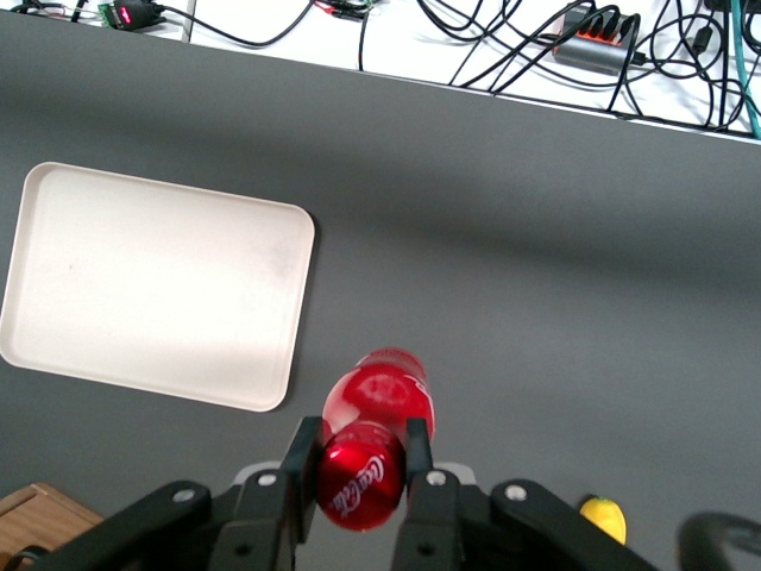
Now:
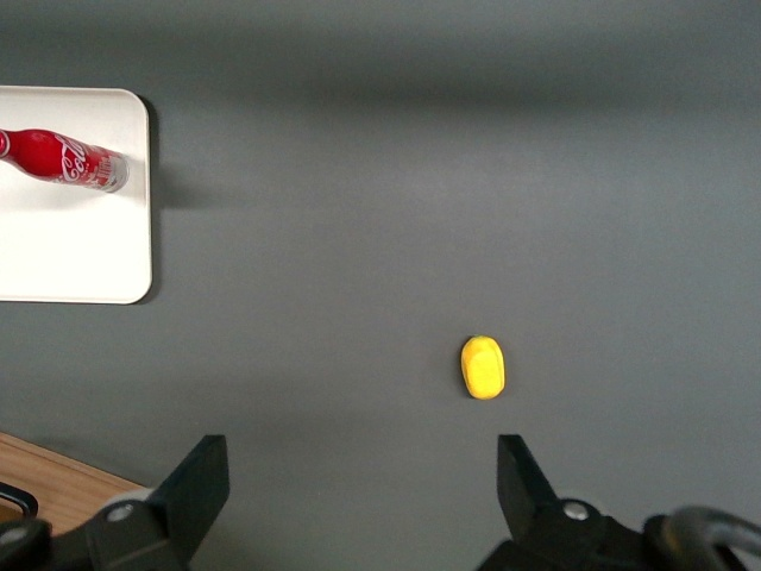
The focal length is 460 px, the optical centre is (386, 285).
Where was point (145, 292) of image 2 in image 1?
[278, 403]
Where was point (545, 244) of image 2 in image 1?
[676, 412]
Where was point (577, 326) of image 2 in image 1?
[697, 497]
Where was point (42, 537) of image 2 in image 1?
on the gripper
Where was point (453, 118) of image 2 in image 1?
[605, 280]
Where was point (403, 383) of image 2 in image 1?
hidden
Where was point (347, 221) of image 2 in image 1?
[489, 363]
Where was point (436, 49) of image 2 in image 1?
[599, 213]
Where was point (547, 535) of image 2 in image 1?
on the gripper
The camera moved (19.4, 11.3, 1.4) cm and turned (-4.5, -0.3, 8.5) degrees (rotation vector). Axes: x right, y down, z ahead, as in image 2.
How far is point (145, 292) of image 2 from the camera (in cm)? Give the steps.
In image 1: (278, 403)
Lens distortion: small
Without the rotation = (278, 403) rotated by (4.5, 0.3, -8.5) degrees = (298, 379)
Parallax in x = 298 - 145 = 153 px
Pixels from centre = 298 - 386 = -88 px
Depth = (focal length * move right - pixels from centre * move ahead) / parallax = (460 * 19.4 - (-88) * 1.4) / 153 = (8924 - (-123.2)) / 153 = 9047.2 / 153 = 59.1 cm
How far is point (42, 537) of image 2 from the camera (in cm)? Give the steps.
In image 1: it moves with the camera, so can't triangulate
Depth by eye ≈ 9.2 cm
